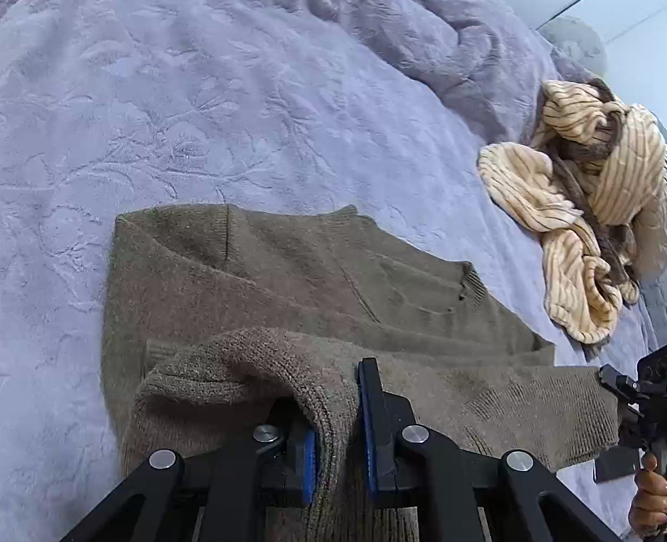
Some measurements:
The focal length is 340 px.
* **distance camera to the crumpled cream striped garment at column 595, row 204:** 508 mm
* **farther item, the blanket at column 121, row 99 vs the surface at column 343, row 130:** the surface at column 343, row 130
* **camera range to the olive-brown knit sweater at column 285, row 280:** 202 mm
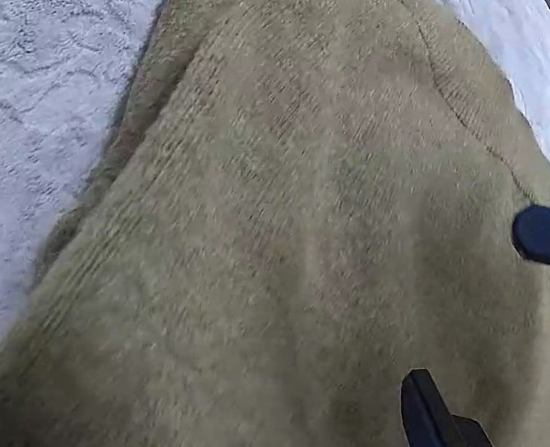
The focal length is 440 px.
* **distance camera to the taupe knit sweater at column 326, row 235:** 132 mm
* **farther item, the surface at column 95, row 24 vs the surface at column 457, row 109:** the surface at column 457, row 109
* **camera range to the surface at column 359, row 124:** 149 mm
